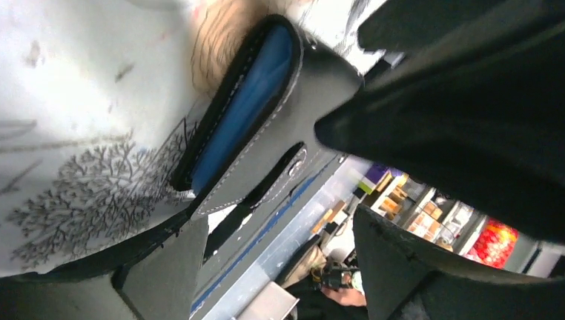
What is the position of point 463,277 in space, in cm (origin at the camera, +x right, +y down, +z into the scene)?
(3.5, 2.3, 6.0)

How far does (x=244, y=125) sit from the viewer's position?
10.8 cm

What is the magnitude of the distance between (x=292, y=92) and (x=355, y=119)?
2.5 cm

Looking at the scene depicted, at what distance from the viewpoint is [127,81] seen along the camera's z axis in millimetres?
76

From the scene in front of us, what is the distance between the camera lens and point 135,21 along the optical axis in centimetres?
6.8

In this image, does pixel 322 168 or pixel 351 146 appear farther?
pixel 322 168

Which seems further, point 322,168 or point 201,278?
point 322,168

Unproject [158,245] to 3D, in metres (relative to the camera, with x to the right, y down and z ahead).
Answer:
(-0.036, 0.025, 0.090)

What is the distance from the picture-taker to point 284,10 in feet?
0.350

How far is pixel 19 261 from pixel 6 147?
3.9cm

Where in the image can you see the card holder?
(262, 112)

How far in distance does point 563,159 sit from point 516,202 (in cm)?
2.0

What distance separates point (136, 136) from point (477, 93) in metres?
0.090

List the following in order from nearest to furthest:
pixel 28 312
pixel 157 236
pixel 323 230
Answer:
pixel 28 312
pixel 157 236
pixel 323 230

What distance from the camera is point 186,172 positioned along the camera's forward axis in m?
0.116

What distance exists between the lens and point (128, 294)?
0.073 m

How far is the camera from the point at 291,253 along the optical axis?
0.563 m

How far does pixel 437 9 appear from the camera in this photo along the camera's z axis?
0.427 ft
